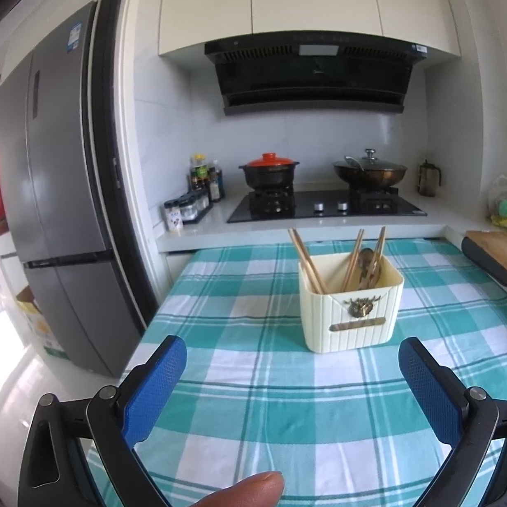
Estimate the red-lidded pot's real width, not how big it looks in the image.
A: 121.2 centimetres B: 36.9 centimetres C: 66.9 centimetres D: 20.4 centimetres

D

